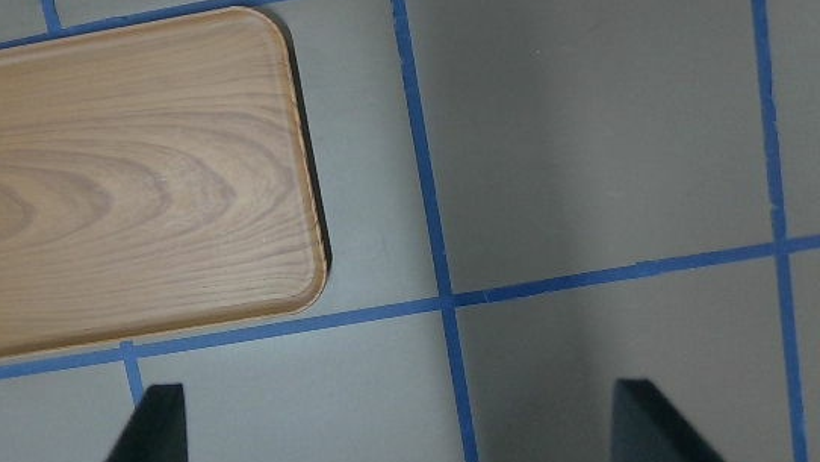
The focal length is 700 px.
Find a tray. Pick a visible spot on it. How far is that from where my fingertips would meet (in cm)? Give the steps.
Where the fingertips would meet: at (394, 399), depth ≈ 16.0 cm
Tray: at (99, 187), depth ≈ 50.7 cm
Forward = object depth − fingertip depth = 50.7 − 16.0 = 34.7 cm
Right of the fingertips ≈ -18.8 cm
Down from the fingertips ≈ -2.7 cm
Distance = √(forward² + right² + down²) = √(34.7² + (-18.8)² + (-2.7)²) = 39.6 cm
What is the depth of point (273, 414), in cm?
52.9
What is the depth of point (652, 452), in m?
0.128
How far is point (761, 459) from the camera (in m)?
0.521
